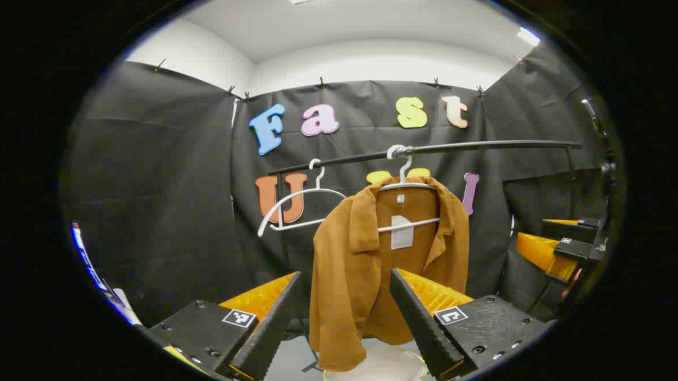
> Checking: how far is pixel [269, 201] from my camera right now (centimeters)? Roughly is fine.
around 93 centimeters
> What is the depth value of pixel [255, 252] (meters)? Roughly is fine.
around 0.92 meters
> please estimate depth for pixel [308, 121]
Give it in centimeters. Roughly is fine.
around 95 centimeters
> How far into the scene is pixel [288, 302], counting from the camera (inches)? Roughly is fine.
around 4 inches
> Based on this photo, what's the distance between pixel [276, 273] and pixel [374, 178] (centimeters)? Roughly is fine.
around 81 centimeters
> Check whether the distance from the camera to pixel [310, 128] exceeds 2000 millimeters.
no
